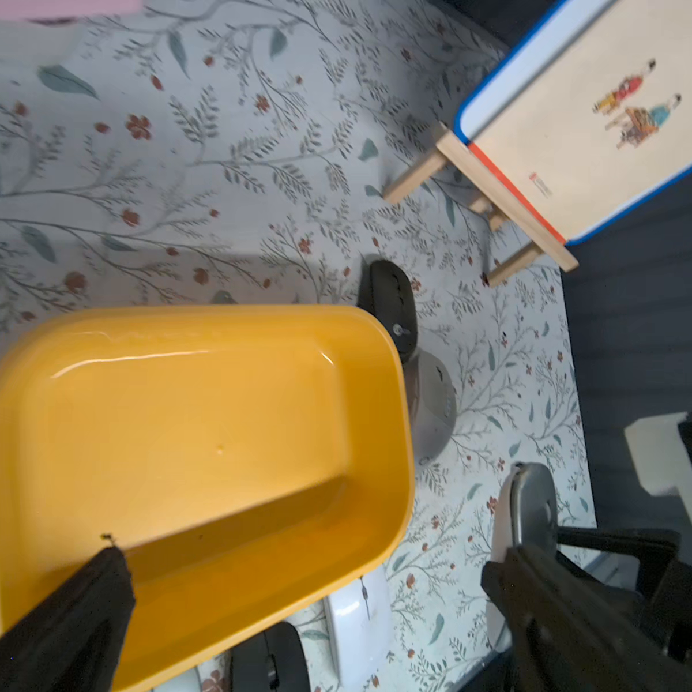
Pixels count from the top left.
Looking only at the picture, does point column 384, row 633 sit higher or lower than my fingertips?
lower

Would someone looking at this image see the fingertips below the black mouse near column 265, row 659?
no

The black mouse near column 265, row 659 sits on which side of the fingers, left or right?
left

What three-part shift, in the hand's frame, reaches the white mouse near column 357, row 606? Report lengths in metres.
right by 0.034, then down by 0.202, then forward by 0.112

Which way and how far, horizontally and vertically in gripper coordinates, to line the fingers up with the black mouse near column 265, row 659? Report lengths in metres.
left by 0.030, then down by 0.195

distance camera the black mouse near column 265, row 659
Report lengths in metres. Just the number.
0.251

